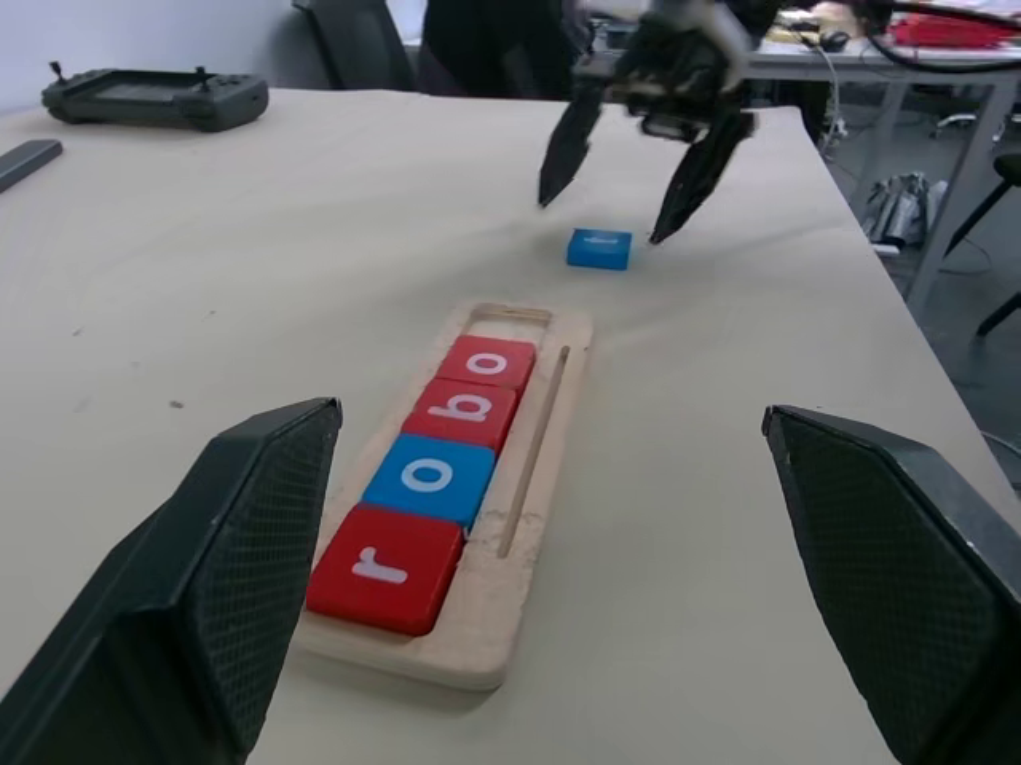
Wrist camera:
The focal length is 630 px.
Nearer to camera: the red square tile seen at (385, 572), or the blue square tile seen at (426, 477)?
the red square tile

